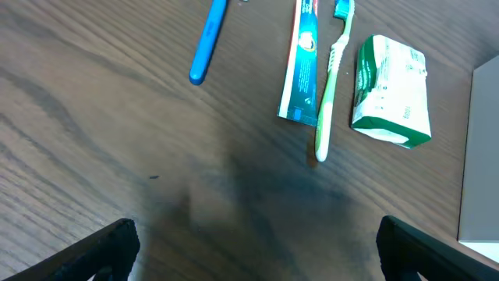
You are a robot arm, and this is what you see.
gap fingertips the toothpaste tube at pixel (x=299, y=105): 12.6 centimeters
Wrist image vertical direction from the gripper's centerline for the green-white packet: Up
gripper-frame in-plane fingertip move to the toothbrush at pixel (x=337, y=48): Right: 7.9 centimeters, up: 4.7 centimeters
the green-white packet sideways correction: Right: 10.4 centimeters
